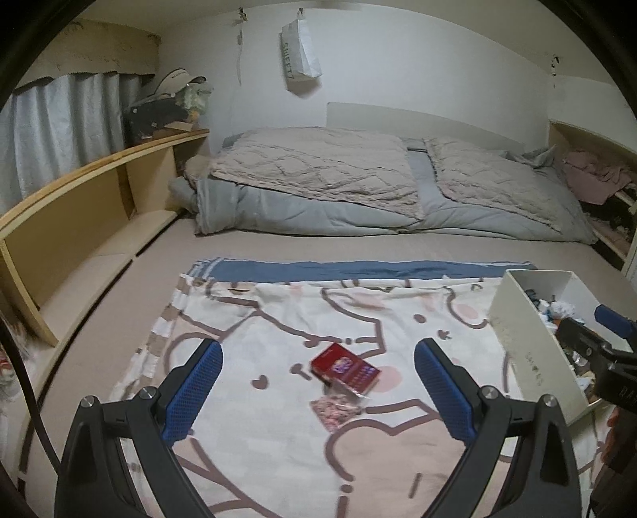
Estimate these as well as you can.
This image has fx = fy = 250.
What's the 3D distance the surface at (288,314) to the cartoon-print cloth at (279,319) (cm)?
1.8 centimetres

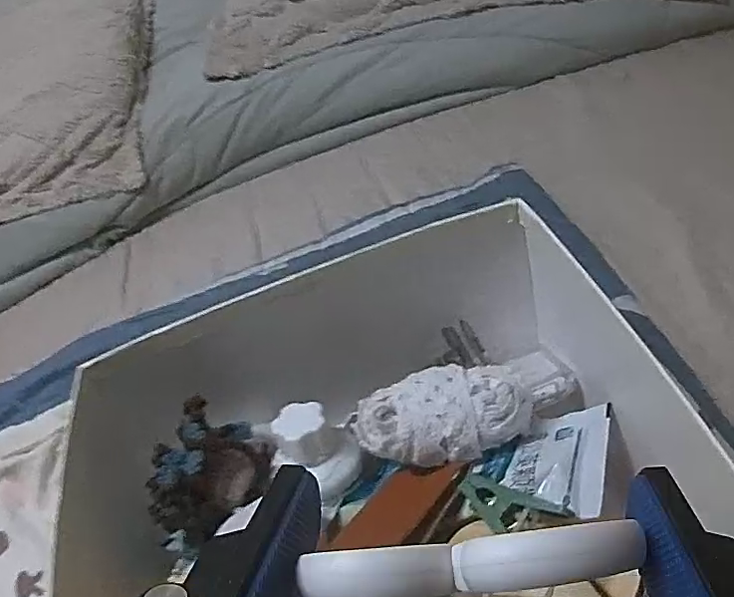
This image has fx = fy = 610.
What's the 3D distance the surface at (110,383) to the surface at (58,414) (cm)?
15.6 centimetres

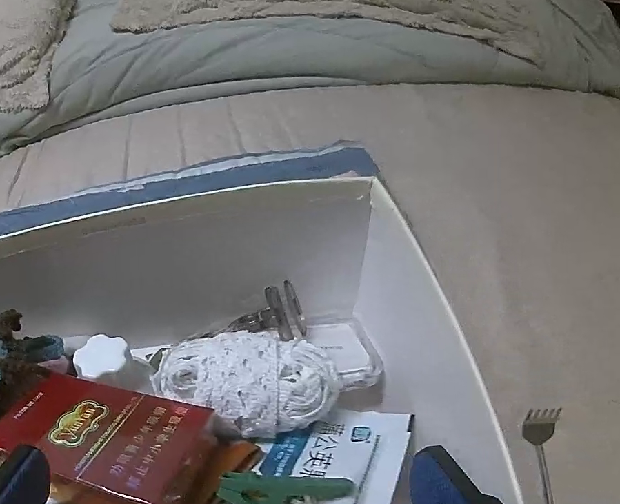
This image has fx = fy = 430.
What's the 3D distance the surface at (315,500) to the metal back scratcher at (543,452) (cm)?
17.9 centimetres

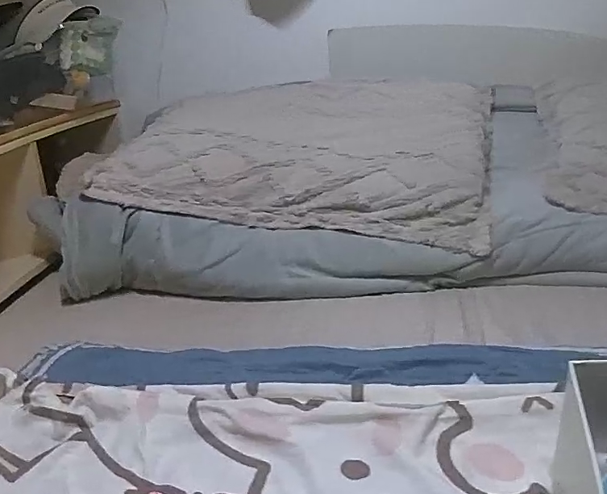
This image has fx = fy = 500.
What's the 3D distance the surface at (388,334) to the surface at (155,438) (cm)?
31.0 centimetres

